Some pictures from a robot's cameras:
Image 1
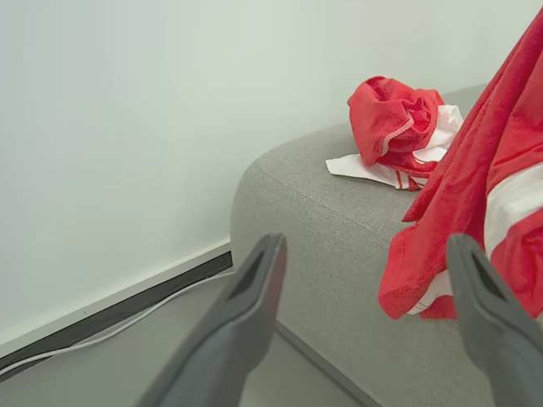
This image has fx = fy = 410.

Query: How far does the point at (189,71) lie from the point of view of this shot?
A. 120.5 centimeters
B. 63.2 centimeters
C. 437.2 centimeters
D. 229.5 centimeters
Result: B
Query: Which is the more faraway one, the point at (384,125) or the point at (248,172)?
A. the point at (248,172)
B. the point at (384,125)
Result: A
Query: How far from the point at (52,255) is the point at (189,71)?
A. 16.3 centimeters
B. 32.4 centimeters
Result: B
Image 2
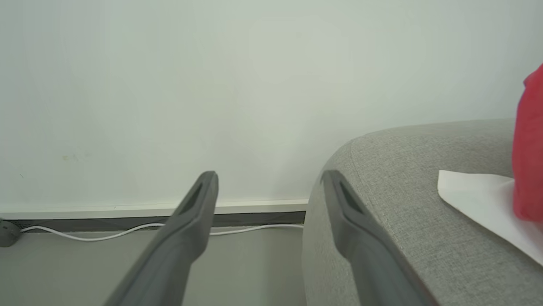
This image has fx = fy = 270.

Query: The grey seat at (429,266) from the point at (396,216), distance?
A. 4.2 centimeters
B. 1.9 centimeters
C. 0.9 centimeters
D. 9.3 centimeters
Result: A
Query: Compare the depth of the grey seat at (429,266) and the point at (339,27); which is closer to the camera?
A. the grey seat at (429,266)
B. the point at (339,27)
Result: A
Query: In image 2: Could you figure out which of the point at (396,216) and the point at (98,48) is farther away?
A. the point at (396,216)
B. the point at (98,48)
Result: B
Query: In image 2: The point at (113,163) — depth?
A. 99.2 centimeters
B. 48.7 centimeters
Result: B
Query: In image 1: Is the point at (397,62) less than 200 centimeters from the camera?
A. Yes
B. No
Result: A
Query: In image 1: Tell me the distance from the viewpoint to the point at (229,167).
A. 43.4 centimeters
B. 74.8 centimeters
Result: B
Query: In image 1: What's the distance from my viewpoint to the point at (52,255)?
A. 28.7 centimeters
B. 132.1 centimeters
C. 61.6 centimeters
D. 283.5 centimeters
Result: C
